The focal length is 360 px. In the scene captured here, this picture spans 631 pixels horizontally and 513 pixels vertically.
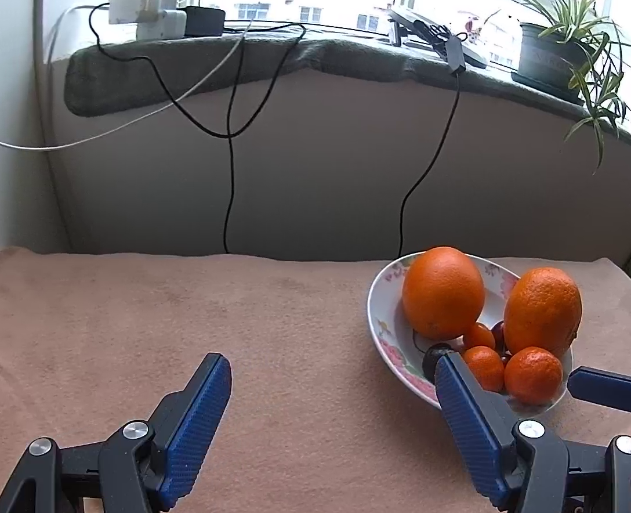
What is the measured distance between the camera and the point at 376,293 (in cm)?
26.9

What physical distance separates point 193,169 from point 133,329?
0.229 meters

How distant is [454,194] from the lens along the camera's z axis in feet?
1.556

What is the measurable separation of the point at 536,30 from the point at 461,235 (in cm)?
38.4

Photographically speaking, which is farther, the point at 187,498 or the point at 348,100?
the point at 348,100

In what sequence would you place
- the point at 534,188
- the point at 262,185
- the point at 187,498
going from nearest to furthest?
the point at 187,498 → the point at 262,185 → the point at 534,188

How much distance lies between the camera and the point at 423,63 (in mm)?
373

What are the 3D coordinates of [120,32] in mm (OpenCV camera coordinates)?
(-268, -305, 361)

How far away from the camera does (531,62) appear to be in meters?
0.457

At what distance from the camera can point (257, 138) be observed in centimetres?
40.0

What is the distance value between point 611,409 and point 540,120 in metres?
0.404

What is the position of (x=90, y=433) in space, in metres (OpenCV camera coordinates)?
(-0.148, 0.113, 0.177)

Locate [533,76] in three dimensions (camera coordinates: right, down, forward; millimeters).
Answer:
(362, -307, 464)

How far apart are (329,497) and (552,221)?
0.587 m

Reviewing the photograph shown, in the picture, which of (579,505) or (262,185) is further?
(262,185)

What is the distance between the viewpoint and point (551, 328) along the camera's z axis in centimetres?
20.0

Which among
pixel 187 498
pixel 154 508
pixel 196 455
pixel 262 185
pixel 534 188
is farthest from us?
pixel 534 188

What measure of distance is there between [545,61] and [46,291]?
2.424 ft

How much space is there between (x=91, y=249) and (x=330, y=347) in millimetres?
418

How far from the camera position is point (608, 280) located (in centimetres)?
37.1

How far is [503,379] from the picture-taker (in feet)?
0.680

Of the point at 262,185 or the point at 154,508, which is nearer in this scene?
the point at 154,508

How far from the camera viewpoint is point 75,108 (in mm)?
341
